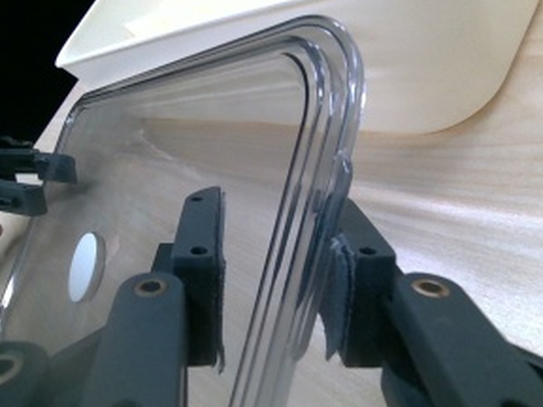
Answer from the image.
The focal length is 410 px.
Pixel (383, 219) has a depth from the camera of 154 millimetres.
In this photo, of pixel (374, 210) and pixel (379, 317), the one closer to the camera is pixel (379, 317).
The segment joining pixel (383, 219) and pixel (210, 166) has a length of 116 millimetres.
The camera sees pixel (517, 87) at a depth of 149 millimetres.
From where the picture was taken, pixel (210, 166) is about 237 millimetres away.
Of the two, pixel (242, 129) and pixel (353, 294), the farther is pixel (242, 129).
